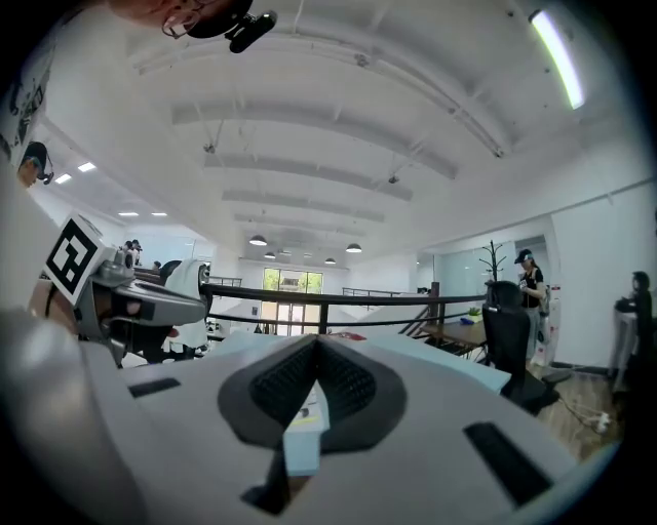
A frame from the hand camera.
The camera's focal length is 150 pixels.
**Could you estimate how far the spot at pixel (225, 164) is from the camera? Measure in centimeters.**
Its depth is about 290.6 cm.

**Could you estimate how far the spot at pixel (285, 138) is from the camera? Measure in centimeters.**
Its depth is about 252.4 cm.

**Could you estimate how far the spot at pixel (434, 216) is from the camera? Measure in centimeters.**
Its depth is about 341.0 cm.

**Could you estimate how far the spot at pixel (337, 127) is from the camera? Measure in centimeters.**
Its depth is about 207.5 cm.

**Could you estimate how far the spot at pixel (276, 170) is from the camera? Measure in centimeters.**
Its depth is about 321.9 cm.

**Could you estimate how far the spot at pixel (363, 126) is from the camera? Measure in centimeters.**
Its depth is about 212.7 cm.

